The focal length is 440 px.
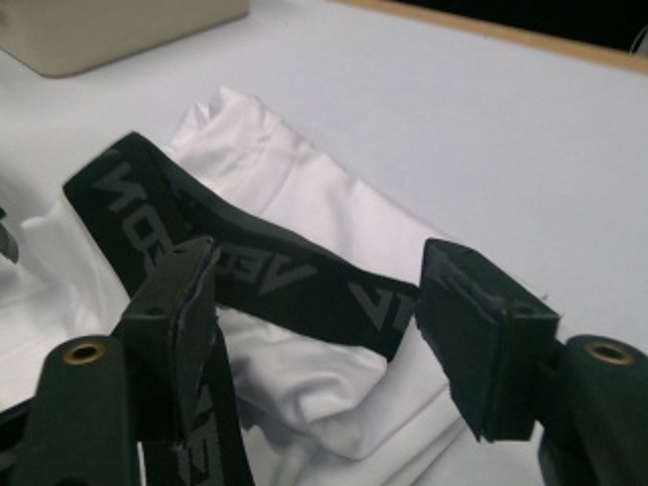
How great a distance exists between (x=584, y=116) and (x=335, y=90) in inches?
7.04

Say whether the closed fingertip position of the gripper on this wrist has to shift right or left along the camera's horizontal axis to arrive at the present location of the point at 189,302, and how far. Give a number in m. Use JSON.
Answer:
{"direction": "left", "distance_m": 0.020}

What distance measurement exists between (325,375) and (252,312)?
36mm

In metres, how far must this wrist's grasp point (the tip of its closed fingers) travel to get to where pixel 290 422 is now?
0.068

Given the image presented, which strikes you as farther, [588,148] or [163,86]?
[163,86]

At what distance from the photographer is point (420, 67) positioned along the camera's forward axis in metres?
0.388

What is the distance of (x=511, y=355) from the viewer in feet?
0.238

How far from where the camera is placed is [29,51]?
1.172 ft

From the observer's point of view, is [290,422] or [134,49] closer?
[290,422]

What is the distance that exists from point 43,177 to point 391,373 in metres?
0.241

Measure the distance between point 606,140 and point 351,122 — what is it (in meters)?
0.165

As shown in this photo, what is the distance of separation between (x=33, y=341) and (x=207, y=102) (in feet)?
0.737

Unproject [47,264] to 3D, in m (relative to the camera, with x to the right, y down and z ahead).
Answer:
(-0.134, 0.010, 0.201)

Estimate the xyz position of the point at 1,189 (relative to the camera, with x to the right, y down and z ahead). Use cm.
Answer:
(-19.9, -3.3, 25.2)

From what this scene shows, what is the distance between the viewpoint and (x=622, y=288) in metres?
0.211

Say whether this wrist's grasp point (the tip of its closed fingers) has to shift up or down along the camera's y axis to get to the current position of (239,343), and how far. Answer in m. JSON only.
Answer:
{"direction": "down", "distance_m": 0.031}

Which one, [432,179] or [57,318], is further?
[432,179]

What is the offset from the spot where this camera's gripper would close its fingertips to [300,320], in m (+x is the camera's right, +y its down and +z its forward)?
(-0.007, 0.023, 0.053)

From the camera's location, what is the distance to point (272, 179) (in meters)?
0.256

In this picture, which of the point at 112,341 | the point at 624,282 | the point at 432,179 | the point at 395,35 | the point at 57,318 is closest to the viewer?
the point at 112,341

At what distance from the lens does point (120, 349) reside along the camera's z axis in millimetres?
62

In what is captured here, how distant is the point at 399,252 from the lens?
220 millimetres

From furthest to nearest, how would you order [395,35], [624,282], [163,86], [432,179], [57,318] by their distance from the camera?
1. [395,35]
2. [163,86]
3. [432,179]
4. [624,282]
5. [57,318]

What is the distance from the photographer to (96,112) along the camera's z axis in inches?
12.84

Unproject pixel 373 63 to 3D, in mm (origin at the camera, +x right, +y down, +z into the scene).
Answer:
(43, -158, 393)

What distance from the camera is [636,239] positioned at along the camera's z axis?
23.5 centimetres

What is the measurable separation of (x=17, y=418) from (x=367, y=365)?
0.401ft
